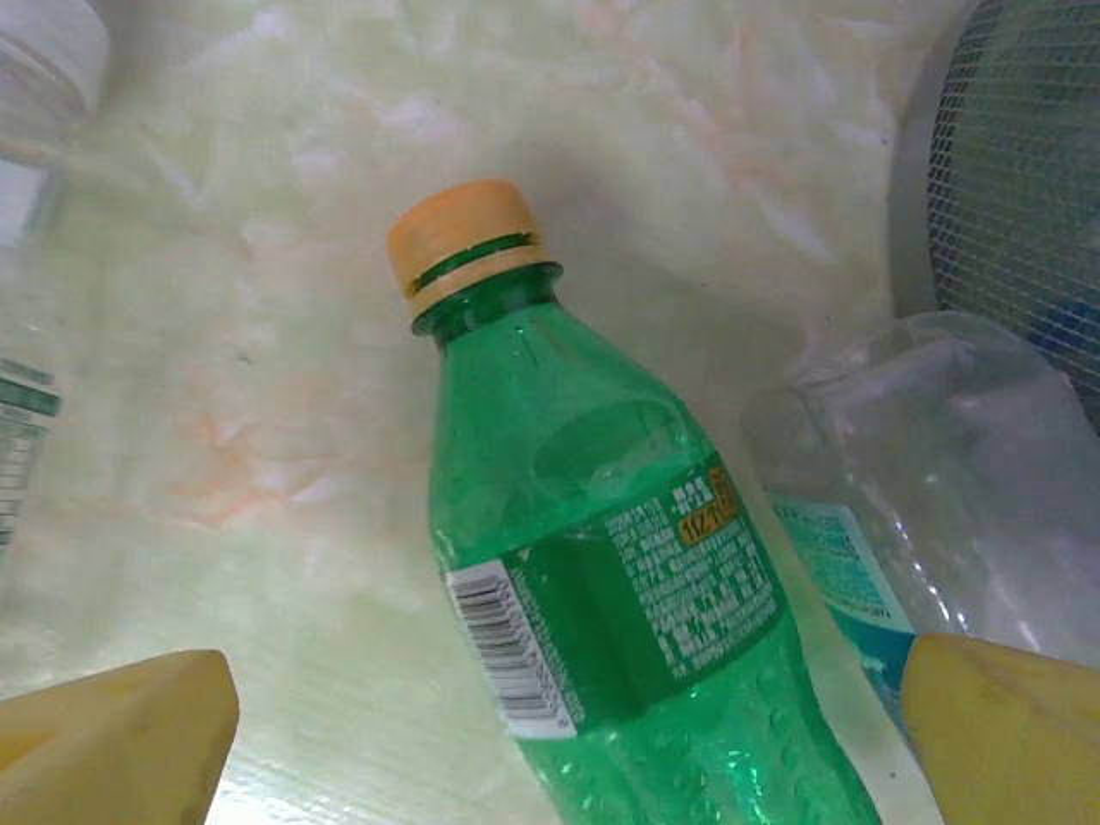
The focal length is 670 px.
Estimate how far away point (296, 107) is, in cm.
16.1
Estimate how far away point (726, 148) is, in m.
0.17
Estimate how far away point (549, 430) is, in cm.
11.4
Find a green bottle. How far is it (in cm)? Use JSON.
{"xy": [602, 569], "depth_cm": 10.4}
